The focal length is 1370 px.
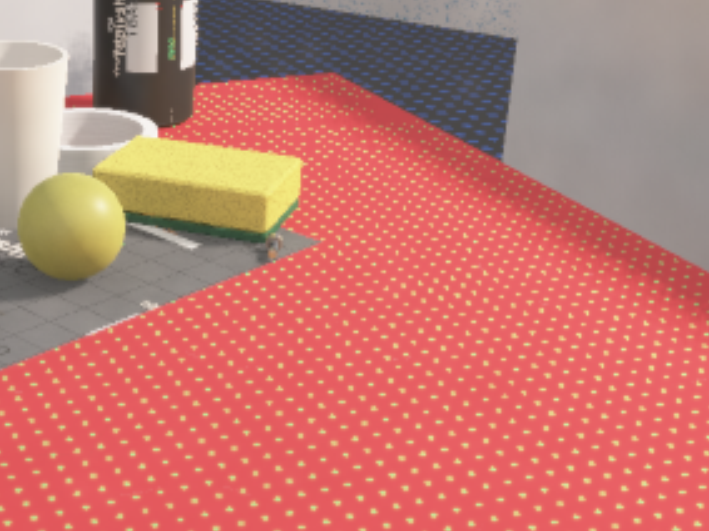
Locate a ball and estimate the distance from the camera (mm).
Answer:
[71, 226], 686 mm

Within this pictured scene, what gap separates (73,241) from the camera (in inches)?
27.05

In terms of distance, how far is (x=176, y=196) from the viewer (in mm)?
787

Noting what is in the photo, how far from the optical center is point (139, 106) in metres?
0.961

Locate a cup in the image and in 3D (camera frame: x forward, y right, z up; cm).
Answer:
(6, 121), at (74.8, -19.3, 8.0)

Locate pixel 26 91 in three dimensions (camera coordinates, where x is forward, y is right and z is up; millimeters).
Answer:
(744, -180, 96)

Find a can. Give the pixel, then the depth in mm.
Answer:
[146,38], 943 mm

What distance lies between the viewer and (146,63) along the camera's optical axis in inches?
37.39

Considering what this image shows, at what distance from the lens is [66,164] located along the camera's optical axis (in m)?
0.846

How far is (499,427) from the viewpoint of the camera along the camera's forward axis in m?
0.610

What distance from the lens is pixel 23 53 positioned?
31.31 inches

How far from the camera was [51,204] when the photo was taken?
2.256ft
